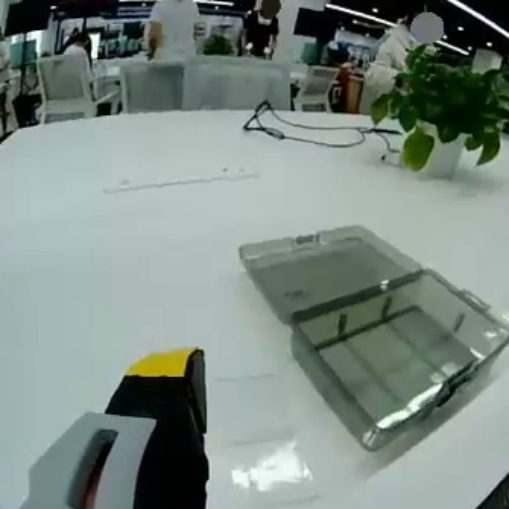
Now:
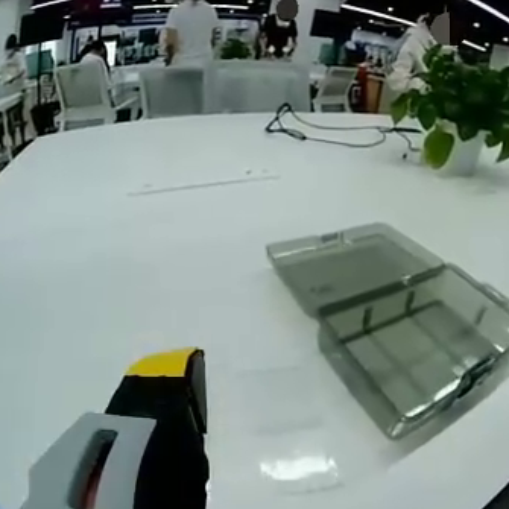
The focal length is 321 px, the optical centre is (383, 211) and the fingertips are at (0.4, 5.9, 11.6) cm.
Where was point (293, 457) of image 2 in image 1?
[268, 468]
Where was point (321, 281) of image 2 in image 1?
[295, 286]
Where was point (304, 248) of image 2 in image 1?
[278, 250]
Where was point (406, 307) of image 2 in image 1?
[382, 313]
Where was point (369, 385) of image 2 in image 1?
[344, 394]
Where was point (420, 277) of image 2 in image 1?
[397, 282]
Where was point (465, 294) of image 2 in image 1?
[443, 299]
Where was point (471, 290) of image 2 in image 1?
[450, 296]
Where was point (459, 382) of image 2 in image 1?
[438, 390]
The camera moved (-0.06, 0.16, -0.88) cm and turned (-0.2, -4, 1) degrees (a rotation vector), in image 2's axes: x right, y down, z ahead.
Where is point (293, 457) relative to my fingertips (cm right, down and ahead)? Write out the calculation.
Match in image 1: (268, 468)
Lens distortion: too large to triangulate
Depth by eye ≈ 16.2 cm
Right of the camera ≈ -6.0 cm
Down from the camera ≈ 16.5 cm
From the fingertips = (right, down, depth) − fingertips = (-6.0, 16.5, 16.2) − (0.4, 5.9, 11.6) = (-6.4, 10.6, 4.6) cm
Between the fingers? no
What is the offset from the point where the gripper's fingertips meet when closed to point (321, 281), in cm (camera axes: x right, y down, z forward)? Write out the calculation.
Match in image 1: (295, 286)
Lens distortion: small
Without the rotation = (295, 286) rotated by (0.2, 4, -1) degrees = (320, 285)
Parallax in y = 285 − 281 = 4 px, too small to triangulate
Depth by eye ≈ 29.7 cm
Right of the camera ≈ -5.9 cm
Down from the camera ≈ 6.7 cm
From the fingertips = (right, down, depth) − fingertips = (-5.9, 6.7, 29.7) − (0.4, 5.9, 11.6) = (-6.3, 0.8, 18.1) cm
Between the fingers? no
